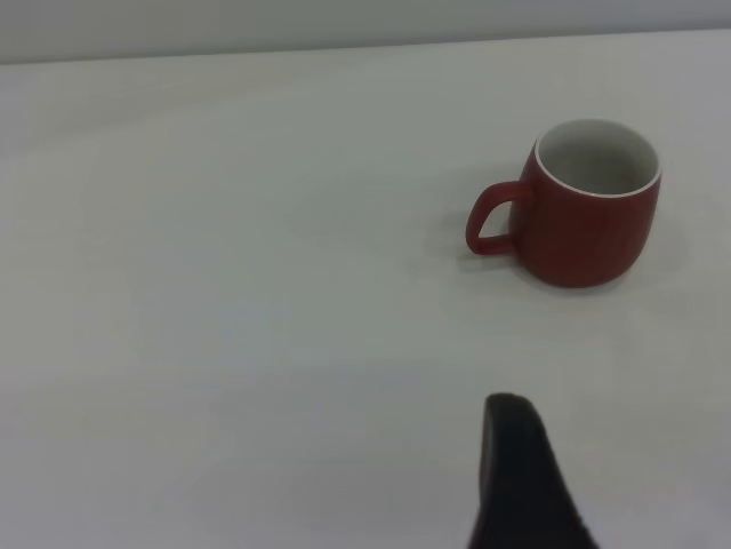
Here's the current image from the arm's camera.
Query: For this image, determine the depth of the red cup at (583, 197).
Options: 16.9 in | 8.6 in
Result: 16.9 in
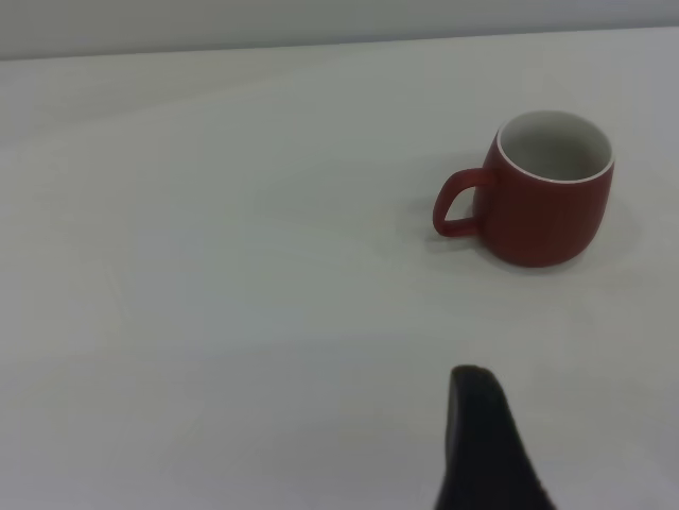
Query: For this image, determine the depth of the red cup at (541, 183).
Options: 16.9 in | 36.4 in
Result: 16.9 in
